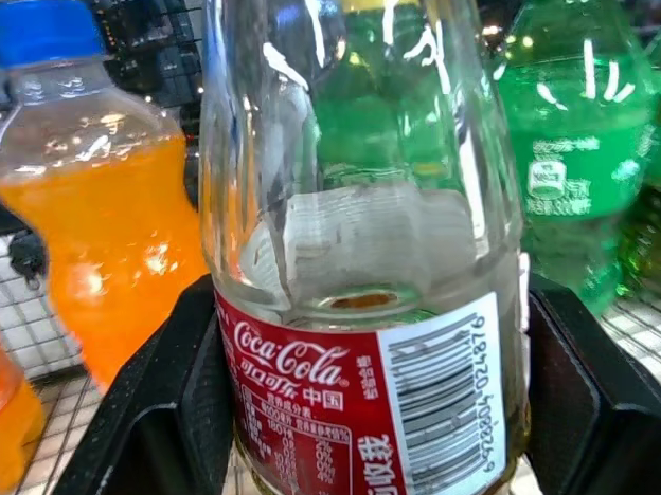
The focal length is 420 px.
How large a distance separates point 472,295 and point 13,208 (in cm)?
13.1

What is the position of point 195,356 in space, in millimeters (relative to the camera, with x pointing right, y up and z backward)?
(-20, -17, -63)

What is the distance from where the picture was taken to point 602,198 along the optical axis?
5.70 inches

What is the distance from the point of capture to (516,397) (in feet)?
0.213

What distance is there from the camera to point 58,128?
11.9 centimetres

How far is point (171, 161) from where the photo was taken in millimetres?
133

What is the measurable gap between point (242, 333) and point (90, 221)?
0.087m

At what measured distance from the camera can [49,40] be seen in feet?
0.374

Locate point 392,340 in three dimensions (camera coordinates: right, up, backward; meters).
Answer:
(0.008, -0.012, -0.055)

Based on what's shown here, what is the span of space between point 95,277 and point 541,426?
0.408 ft

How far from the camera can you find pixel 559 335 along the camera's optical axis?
6.5cm

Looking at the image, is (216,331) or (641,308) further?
(641,308)

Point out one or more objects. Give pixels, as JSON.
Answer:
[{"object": "glass bottle", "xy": [362, 268]}]

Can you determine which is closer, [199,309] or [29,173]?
[199,309]

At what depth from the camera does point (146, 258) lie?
0.130m

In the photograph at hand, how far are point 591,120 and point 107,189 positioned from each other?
0.156 metres

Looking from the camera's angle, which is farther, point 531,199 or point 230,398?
point 531,199

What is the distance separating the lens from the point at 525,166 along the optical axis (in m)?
0.148
